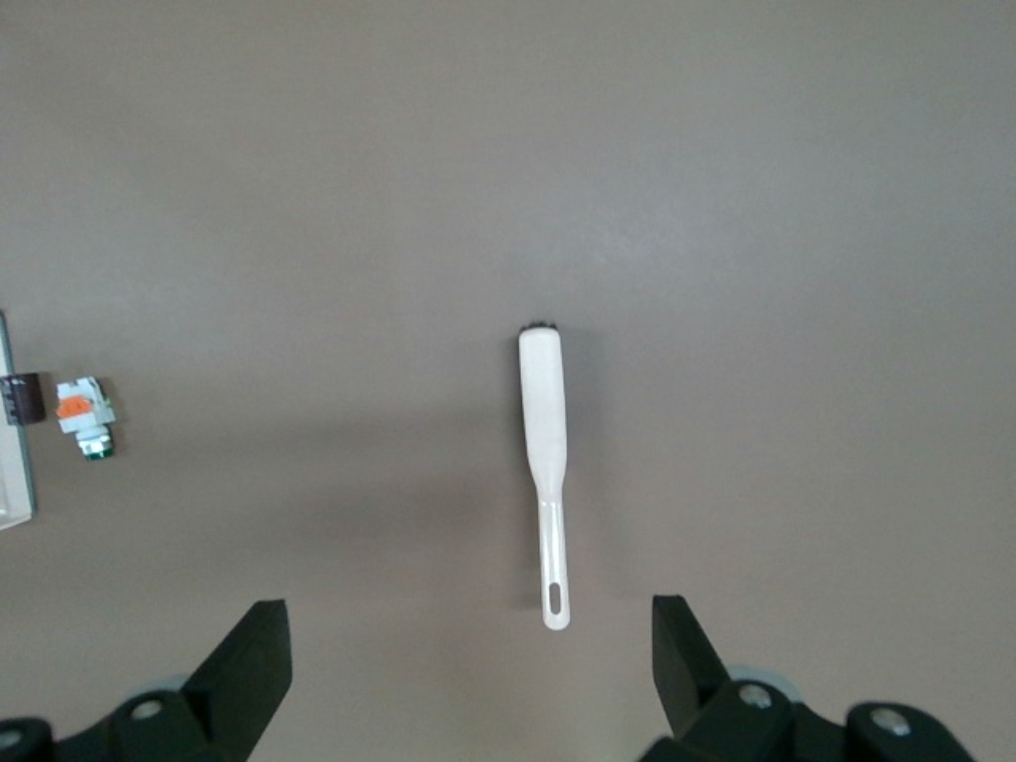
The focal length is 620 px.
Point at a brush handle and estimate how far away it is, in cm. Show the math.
Position in the image: (551, 515)
Opposite edges: (551, 502), (556, 628)
Size in pixels = √((556 − 551)² + (628 − 502)²) = 126 px
Real size ≈ 12.3 cm
Depth = focal length × real size ÷ size in pixels = 620 × 12.3 ÷ 126 = 60.5 cm
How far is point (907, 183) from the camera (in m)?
0.573
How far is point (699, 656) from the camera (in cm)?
12.0
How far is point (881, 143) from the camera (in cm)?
57.0
